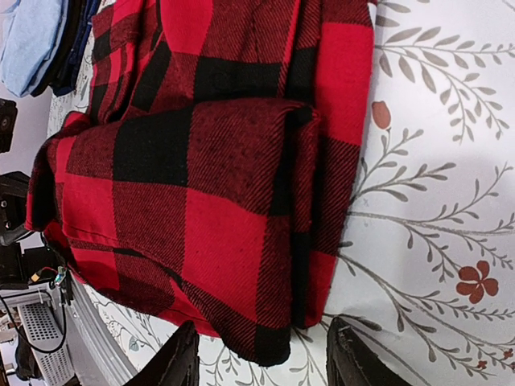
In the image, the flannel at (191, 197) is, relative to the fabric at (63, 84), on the right.
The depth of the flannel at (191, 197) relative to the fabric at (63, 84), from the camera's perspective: closer.
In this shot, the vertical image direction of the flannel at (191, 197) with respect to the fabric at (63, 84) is down.
